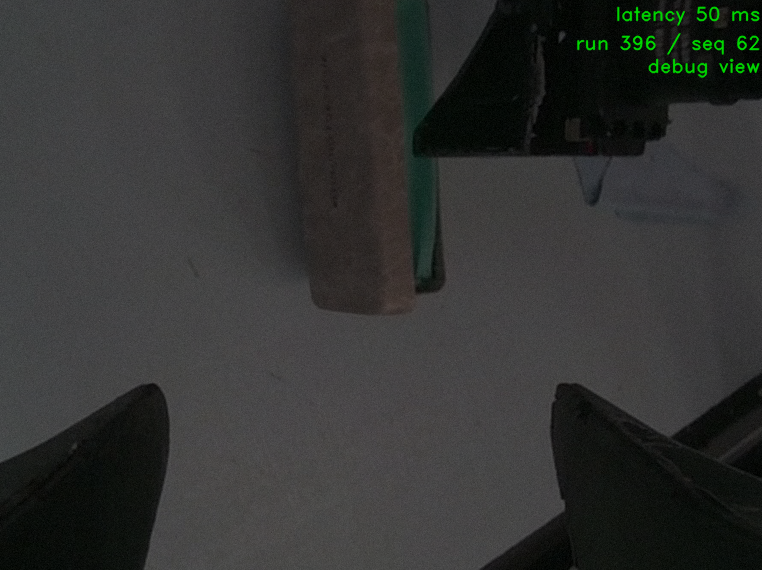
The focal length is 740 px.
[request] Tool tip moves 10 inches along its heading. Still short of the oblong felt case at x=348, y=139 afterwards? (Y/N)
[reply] N.
